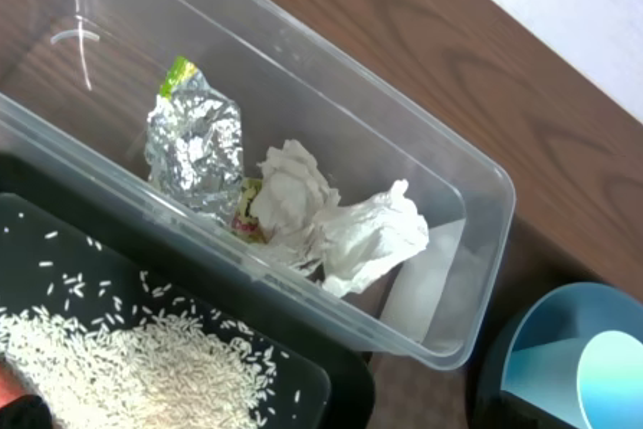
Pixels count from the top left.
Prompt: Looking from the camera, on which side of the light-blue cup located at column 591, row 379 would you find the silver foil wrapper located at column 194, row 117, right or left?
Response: Left

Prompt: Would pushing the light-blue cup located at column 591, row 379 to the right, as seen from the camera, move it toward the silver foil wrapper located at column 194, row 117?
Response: No

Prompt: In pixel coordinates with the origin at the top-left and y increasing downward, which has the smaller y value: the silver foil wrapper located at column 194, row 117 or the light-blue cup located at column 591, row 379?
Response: The silver foil wrapper

